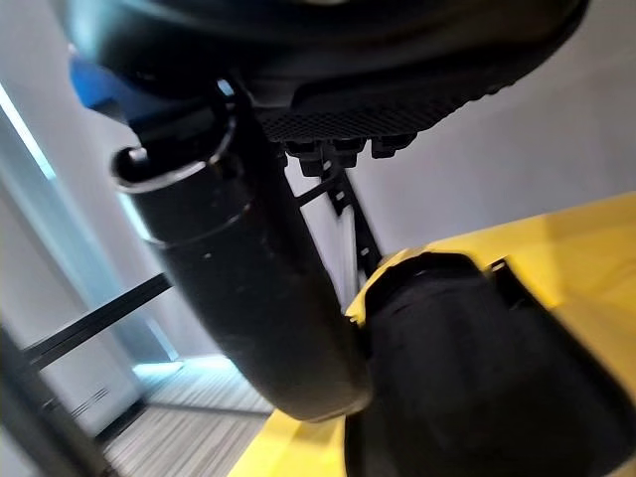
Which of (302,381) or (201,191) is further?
(302,381)

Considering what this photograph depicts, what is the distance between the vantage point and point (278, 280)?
6.0cm

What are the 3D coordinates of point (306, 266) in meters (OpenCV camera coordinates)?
(-0.002, 0.004, 0.064)

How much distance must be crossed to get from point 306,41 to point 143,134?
0.098 feet

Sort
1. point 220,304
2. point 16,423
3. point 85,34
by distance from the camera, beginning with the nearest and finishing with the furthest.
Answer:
1. point 85,34
2. point 220,304
3. point 16,423

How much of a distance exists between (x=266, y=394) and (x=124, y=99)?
6.6cm

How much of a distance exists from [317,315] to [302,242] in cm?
1.7

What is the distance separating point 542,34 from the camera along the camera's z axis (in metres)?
0.04

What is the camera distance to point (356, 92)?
0.05m

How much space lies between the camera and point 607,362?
0.20m

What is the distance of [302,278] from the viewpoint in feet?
0.21

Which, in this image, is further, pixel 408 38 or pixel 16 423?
pixel 16 423

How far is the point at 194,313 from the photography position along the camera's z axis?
2.48 inches

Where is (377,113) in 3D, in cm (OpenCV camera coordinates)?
(1.2, -2.8, 6.1)

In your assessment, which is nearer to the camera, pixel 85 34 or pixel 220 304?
pixel 85 34

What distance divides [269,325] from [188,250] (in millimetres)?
23

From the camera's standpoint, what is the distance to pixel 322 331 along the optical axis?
6.8 centimetres

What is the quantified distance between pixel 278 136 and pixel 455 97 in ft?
0.12

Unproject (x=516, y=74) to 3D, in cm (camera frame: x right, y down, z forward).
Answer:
(3.3, -2.9, 5.0)

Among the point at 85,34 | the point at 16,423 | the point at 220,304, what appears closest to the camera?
the point at 85,34

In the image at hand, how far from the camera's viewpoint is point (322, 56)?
1.74 inches

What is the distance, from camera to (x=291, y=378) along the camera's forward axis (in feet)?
0.23
